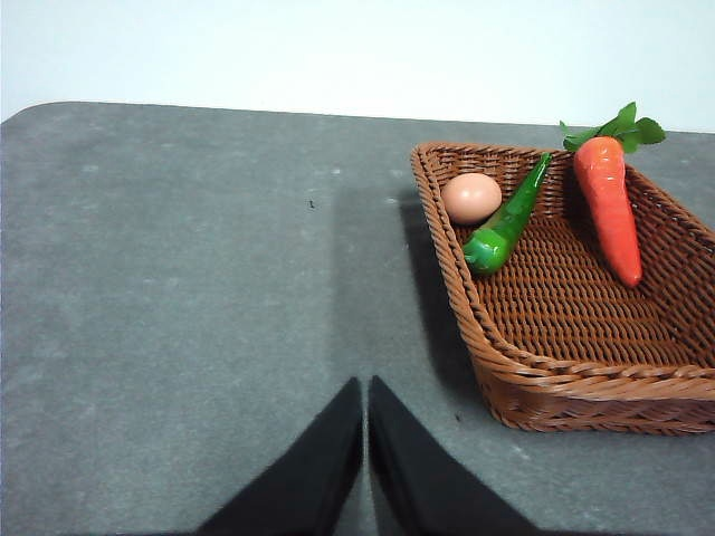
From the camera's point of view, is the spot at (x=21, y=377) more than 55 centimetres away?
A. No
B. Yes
A

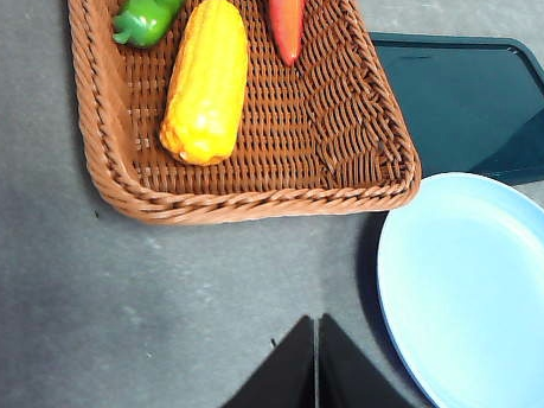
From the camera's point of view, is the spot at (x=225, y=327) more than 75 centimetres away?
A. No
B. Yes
A

